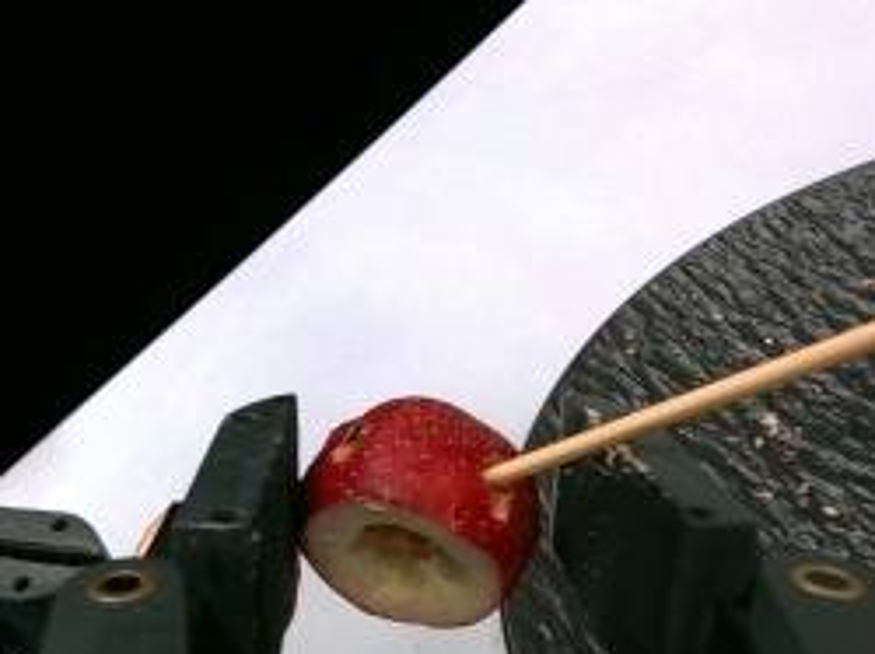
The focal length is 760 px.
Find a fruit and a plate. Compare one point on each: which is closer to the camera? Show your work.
Fruit: at (418, 533), depth ≈ 8.8 cm
Plate: at (834, 449), depth ≈ 17.4 cm
Depths: 8.8 < 17.4
Closer to the camera: fruit
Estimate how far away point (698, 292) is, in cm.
21.5
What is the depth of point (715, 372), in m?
0.203
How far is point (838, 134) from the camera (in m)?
0.260
